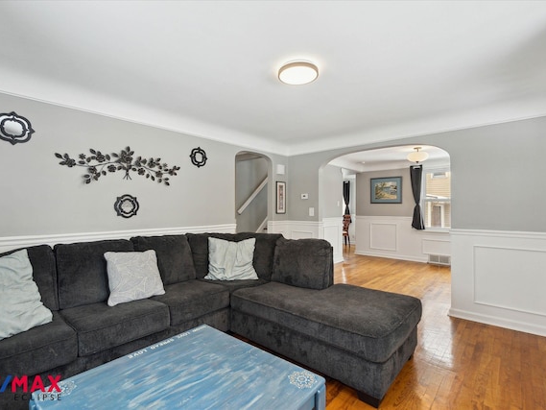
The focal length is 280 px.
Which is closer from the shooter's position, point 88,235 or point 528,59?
point 528,59

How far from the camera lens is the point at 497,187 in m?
3.08

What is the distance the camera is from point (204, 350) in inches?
61.1

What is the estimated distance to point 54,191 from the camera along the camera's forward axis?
97.2 inches

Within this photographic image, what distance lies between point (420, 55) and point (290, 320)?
2184 millimetres

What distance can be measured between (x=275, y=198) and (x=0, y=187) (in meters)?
3.50

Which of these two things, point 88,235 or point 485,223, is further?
point 485,223

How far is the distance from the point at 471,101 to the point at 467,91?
0.30 m

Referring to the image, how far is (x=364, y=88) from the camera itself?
103 inches

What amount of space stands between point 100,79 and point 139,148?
2.77 ft

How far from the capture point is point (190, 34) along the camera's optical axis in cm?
176

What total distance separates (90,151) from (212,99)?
1.30 meters

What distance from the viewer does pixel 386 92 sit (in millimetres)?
2706

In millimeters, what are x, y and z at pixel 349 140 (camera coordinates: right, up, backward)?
(1140, 959, -4216)

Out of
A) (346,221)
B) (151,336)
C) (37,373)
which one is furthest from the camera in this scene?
(346,221)

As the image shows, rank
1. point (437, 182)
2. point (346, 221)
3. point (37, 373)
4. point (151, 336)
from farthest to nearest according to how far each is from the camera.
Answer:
1. point (346, 221)
2. point (437, 182)
3. point (151, 336)
4. point (37, 373)

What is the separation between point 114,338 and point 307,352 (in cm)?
137

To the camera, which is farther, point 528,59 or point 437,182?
point 437,182

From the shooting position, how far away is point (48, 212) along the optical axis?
243 centimetres

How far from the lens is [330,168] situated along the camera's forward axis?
6.08m

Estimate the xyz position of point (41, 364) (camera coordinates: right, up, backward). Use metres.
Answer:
(-1.34, -0.92, -1.58)

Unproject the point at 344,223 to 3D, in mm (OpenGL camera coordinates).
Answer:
(2050, -530, -8199)

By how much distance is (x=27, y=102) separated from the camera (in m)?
2.33
